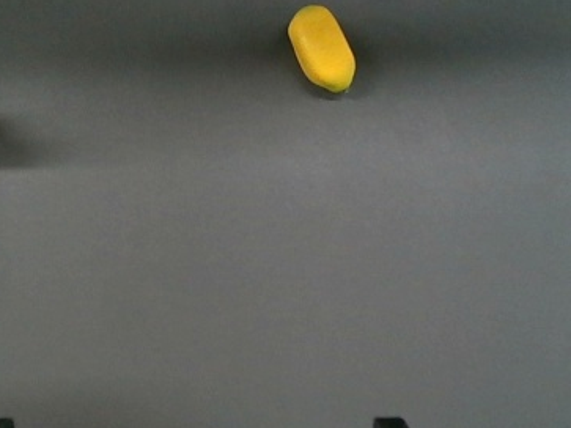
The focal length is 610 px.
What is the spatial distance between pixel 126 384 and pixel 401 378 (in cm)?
27.6

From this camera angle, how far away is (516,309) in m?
0.631

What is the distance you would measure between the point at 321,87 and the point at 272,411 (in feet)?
1.076

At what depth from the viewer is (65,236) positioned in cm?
58.7

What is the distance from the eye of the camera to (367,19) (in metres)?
0.618

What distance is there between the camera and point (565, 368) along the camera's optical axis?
0.636 meters

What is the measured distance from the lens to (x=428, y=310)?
0.622 m

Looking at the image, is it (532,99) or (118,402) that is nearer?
(118,402)

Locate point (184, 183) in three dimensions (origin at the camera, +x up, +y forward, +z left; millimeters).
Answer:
(30, 599, 101)

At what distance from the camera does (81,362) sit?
588 mm

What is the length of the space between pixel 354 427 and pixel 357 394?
0.034m

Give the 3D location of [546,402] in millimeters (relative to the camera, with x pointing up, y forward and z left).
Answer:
(-190, 634, -262)

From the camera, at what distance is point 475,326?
627 millimetres

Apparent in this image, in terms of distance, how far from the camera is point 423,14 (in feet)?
2.048

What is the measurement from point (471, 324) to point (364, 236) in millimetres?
140

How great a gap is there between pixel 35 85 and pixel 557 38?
0.527 meters

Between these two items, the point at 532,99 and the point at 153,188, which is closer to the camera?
the point at 153,188

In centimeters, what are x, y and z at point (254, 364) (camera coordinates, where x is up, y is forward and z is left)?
(-15.0, 60.5, 3.2)

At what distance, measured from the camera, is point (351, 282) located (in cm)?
61.5

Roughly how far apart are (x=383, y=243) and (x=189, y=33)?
28.5 centimetres
